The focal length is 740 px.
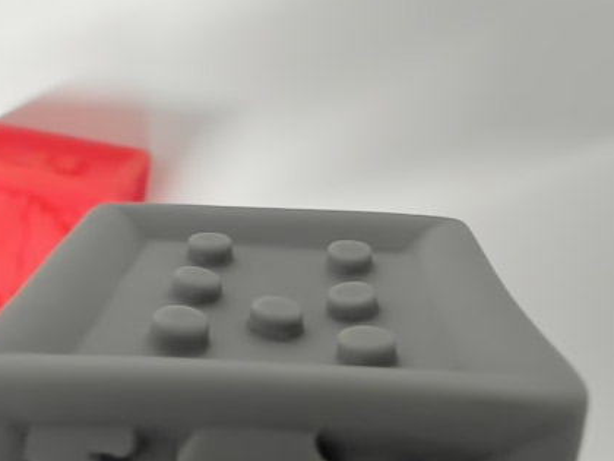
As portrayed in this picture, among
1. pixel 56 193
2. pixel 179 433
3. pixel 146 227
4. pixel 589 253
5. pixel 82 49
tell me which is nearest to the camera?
pixel 179 433

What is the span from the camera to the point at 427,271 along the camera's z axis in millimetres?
94

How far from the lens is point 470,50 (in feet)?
0.805

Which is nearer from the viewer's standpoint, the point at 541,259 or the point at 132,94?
the point at 132,94

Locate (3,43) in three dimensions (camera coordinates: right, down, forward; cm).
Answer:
(-9.9, -6.1, 23.9)

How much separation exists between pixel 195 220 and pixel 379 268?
1.04 inches

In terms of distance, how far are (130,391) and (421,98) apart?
0.198 metres

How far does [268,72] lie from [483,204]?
0.284ft

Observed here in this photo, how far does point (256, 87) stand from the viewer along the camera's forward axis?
0.246 metres

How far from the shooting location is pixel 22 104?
24.5 centimetres

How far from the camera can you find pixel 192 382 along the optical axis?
0.223ft

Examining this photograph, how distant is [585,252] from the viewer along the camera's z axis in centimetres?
26.6

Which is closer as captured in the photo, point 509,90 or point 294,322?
point 294,322

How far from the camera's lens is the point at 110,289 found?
8.4cm

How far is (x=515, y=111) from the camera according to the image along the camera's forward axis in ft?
0.825

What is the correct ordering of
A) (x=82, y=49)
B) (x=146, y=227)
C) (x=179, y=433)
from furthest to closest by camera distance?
1. (x=82, y=49)
2. (x=146, y=227)
3. (x=179, y=433)

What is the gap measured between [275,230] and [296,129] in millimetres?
153

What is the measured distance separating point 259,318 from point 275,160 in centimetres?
17.9

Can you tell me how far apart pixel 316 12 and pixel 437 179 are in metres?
0.069

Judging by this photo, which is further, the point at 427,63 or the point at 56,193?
the point at 427,63

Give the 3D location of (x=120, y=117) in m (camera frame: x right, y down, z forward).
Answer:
(-0.063, -0.038, 0.247)

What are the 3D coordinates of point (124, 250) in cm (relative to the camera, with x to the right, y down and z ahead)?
(-2.3, 0.3, 9.4)

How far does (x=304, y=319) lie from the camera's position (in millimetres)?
81
